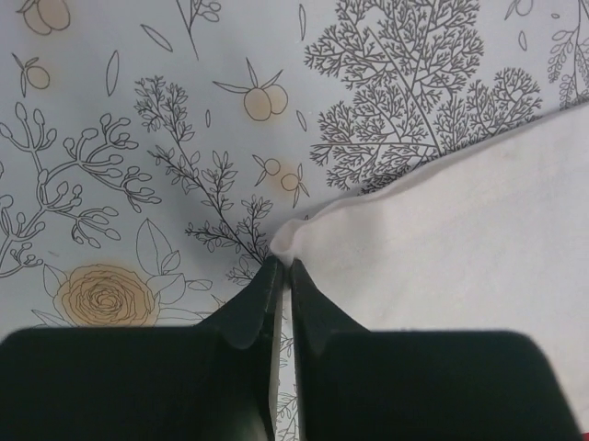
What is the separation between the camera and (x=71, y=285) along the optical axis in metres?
0.147

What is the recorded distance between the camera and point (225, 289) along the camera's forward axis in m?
0.155

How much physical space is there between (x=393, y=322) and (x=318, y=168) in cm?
8.3

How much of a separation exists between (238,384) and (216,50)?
0.339ft

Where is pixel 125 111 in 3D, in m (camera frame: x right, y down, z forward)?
(-0.054, -0.038, 0.120)

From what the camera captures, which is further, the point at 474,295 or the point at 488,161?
the point at 474,295

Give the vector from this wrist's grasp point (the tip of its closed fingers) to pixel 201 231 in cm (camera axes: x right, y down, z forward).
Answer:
(-3.2, -1.5, -0.8)

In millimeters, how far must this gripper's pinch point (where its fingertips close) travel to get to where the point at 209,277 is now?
32

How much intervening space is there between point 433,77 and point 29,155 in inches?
5.61

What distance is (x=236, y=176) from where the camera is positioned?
13.3 centimetres

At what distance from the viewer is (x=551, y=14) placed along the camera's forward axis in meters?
0.119

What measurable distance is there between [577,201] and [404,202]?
79 mm

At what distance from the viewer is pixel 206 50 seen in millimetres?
114

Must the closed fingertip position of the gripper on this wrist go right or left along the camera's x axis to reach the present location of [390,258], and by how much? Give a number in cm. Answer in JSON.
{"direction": "right", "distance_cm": 4.4}

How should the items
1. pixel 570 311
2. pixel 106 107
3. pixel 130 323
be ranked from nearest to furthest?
pixel 106 107
pixel 130 323
pixel 570 311

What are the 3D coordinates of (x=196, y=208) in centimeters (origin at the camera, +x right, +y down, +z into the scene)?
(-3.5, -0.6, 13.7)

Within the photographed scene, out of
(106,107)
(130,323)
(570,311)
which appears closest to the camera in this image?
(106,107)

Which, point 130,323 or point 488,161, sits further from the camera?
point 130,323

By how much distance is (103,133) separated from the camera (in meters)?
0.122

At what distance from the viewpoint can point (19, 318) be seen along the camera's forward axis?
15.1 cm

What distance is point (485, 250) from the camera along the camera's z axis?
0.511 feet

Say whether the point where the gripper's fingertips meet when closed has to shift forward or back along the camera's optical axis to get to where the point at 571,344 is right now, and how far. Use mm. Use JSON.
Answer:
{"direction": "forward", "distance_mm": 41}

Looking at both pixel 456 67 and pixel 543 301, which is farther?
pixel 543 301

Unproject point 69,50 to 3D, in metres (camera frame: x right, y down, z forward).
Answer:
(-0.068, -0.054, 0.111)

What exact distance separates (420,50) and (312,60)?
3.7 cm

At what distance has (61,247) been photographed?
139 mm

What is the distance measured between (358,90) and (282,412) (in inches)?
6.33
